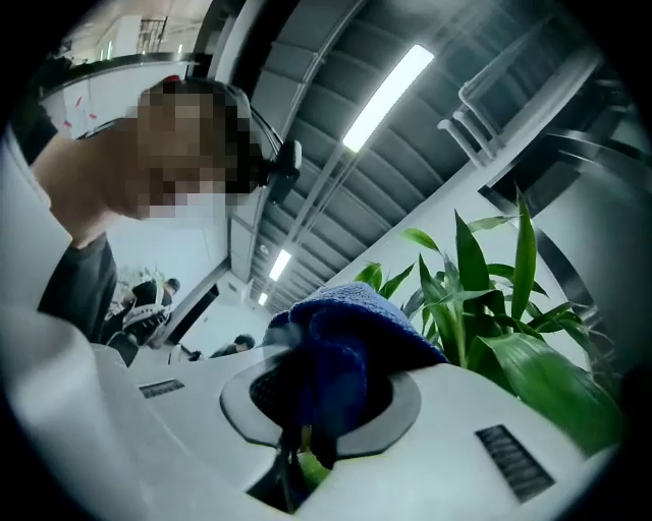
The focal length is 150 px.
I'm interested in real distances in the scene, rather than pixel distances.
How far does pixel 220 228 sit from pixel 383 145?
385.4 centimetres

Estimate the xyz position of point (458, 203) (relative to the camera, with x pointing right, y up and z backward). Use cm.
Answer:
(119.7, 51.7, -107.1)

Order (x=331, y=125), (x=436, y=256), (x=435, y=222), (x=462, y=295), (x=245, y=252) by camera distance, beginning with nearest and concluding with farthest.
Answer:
(x=462, y=295)
(x=436, y=256)
(x=435, y=222)
(x=331, y=125)
(x=245, y=252)

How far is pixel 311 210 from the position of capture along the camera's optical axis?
8.133ft

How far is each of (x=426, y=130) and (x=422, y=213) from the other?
0.960 m

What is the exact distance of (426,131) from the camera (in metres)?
1.211

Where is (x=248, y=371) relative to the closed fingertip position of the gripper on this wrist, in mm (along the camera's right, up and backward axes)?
(-46, -24, 21)

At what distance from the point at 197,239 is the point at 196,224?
1.511 feet

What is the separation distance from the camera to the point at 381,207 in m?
2.022

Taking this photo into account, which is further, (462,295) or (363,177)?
(363,177)

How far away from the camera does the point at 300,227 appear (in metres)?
2.805

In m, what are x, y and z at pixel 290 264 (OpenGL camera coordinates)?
(-0.826, -0.087, -3.611)

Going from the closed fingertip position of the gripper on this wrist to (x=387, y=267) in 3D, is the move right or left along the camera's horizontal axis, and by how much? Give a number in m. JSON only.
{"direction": "right", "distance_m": 0.681}

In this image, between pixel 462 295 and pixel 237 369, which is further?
pixel 462 295

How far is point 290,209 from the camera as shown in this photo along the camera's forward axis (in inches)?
103.72

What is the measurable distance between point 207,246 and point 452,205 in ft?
15.293

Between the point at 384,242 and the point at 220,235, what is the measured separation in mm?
3925

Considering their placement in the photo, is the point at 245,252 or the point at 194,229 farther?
the point at 245,252

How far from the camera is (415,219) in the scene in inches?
66.12

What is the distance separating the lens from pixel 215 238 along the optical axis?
134.92 inches

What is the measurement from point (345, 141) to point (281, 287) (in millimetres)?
4187

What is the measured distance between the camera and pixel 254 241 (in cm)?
323.3

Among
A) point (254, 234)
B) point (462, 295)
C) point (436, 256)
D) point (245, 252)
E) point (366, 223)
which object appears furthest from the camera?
point (245, 252)

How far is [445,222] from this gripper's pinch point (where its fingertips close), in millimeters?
1525

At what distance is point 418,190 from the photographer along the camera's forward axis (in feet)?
5.523

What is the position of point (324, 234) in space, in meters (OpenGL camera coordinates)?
(-0.017, 0.464, -2.713)

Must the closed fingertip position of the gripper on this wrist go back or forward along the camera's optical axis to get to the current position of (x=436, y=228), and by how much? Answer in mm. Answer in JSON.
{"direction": "forward", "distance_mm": 1095}
